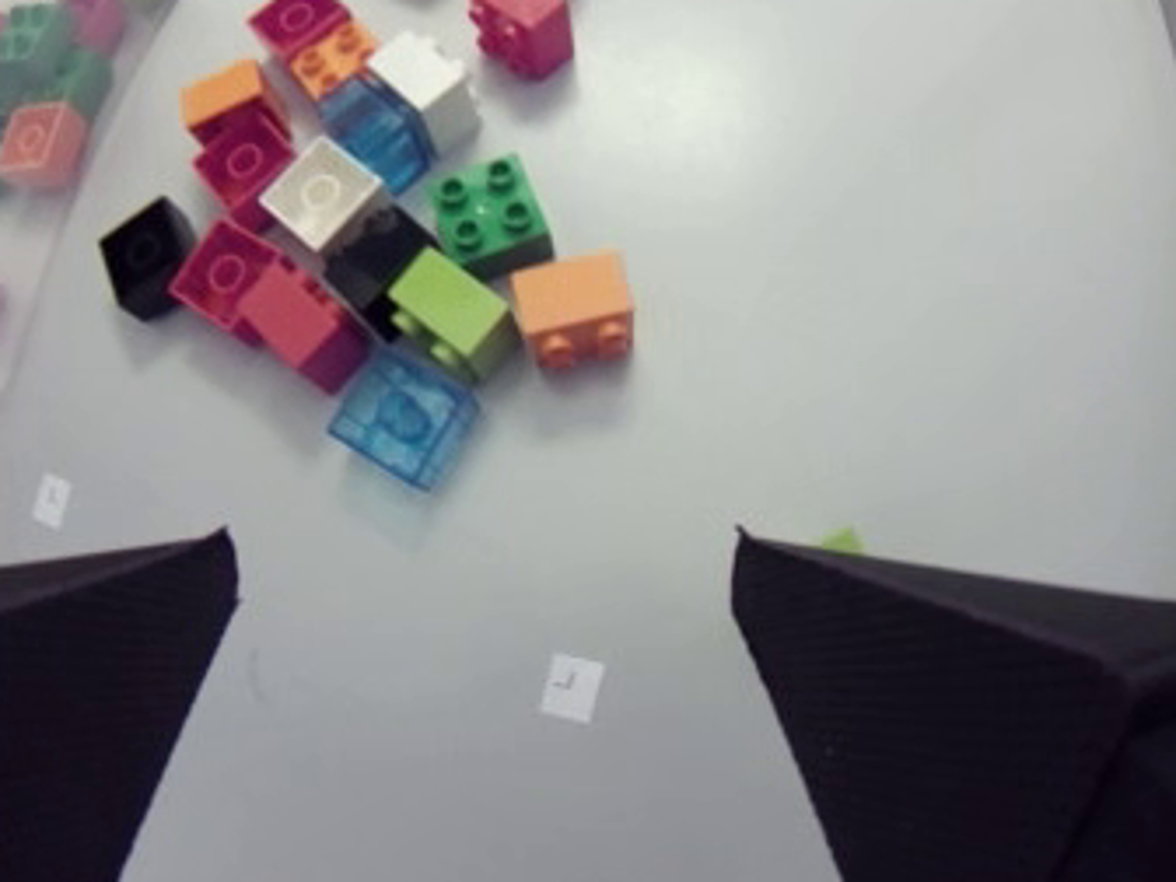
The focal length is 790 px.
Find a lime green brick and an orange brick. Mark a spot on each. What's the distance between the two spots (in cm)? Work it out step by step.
Lime green brick: pixel (449, 309), depth ~ 22.5 cm
Orange brick: pixel (572, 292), depth ~ 21.9 cm
Difference in the image plane ~ 3.5 cm
Depth difference = 22.5 - 21.9 = 0.6 cm
Total distance = sqrt(difference in the image plane**2 + depth difference**2) = sqrt(3.5**2 + 0.6**2) = 3.6 cm
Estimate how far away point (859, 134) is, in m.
0.252
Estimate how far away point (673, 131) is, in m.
0.264
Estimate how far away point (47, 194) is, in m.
0.285
